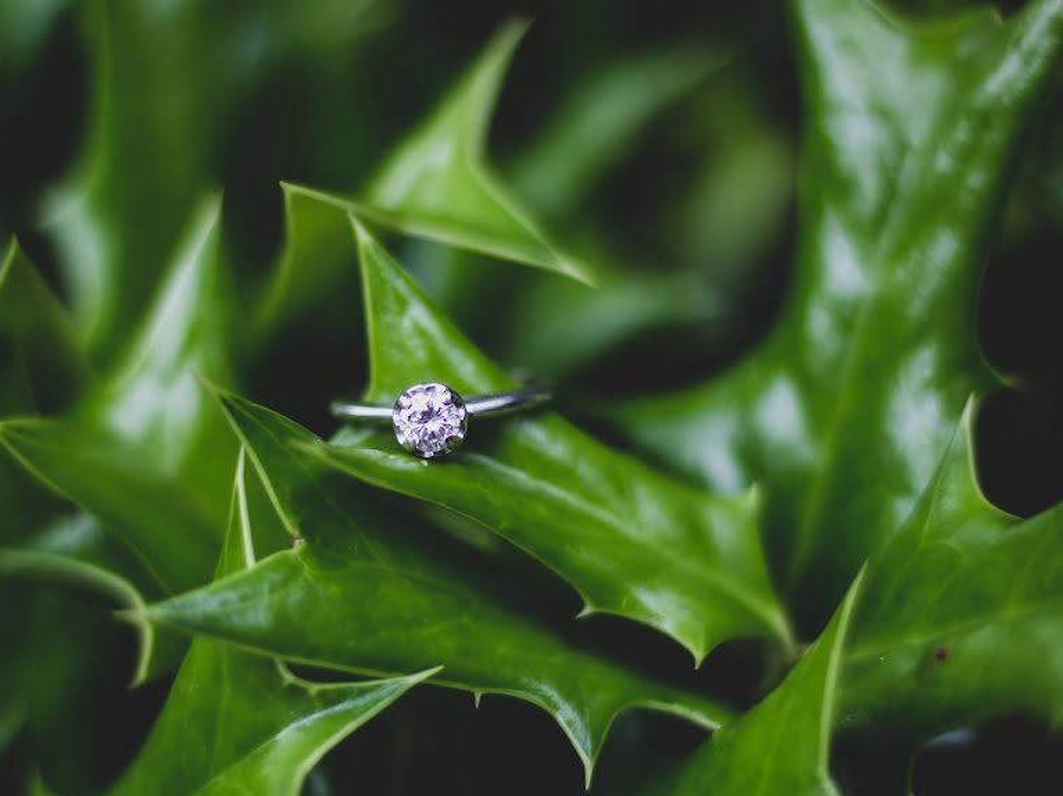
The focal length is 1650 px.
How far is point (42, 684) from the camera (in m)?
0.171
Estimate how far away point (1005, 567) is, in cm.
14.2
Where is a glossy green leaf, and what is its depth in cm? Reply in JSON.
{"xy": [398, 603], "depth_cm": 14.3}
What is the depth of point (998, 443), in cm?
18.6
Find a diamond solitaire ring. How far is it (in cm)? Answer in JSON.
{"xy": [439, 415], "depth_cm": 14.8}
